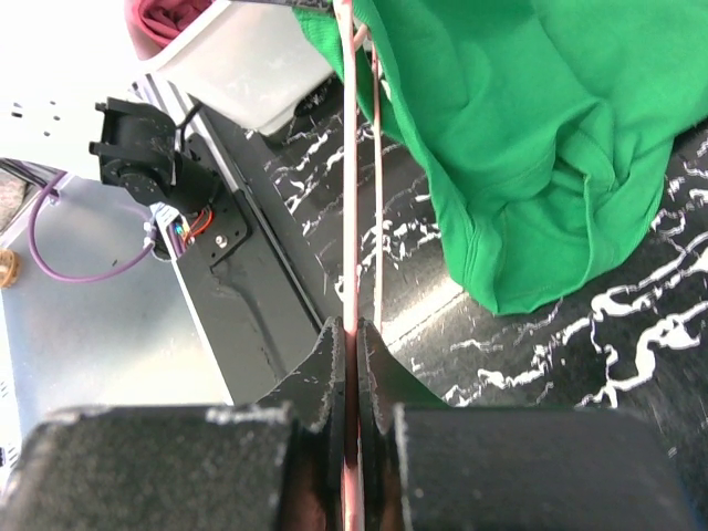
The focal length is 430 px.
Along the viewing direction, how far away is the spot at 163,224? (in millimetres)

580

How far is the spot at 625,417 from where the picture was taken? (in millimetres)

33

Which has the larger distance to the camera, the spot at 243,335 or the spot at 50,315?

spot at 50,315

Is the spot at 382,355 less than 200 millimeters out from the lens? Answer yes or no.

yes

